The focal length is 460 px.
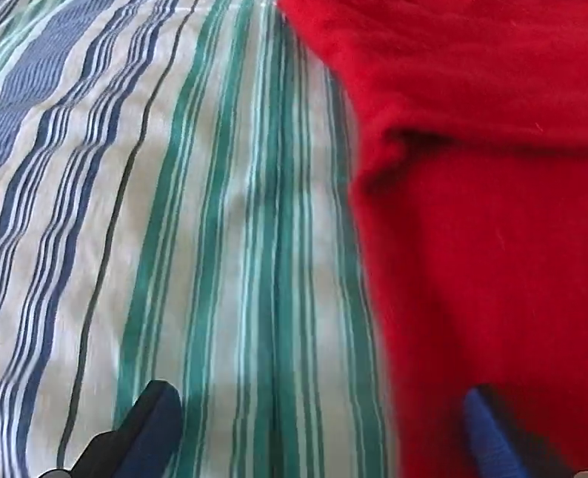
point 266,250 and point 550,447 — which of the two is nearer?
point 550,447

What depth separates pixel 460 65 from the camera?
0.680 ft

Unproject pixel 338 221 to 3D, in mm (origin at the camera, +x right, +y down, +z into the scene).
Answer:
(15, -6, 156)

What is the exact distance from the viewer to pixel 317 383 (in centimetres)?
12.2

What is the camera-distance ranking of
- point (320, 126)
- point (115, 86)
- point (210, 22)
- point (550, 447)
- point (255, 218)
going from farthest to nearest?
point (210, 22)
point (115, 86)
point (320, 126)
point (255, 218)
point (550, 447)

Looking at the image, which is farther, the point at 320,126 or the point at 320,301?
the point at 320,126

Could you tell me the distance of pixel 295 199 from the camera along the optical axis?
163mm

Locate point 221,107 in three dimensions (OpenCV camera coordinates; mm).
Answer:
(-33, -59, 200)

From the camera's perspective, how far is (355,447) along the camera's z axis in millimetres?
111

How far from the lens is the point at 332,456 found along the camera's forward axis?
11.0cm

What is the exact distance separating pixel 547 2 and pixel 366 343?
28.7cm

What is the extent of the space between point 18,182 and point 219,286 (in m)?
0.116

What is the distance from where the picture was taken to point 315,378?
4.84 inches

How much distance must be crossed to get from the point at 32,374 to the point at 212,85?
5.93 inches

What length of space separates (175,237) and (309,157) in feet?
0.197

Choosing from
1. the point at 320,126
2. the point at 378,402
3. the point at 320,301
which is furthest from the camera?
the point at 320,126

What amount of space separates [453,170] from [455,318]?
0.063 meters

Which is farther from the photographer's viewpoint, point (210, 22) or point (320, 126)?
point (210, 22)

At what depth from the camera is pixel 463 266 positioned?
5.44 inches

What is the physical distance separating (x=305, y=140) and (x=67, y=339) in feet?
0.382

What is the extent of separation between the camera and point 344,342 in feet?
0.423

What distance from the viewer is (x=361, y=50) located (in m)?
0.199

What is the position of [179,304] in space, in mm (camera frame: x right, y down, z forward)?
(-36, 20, 139)
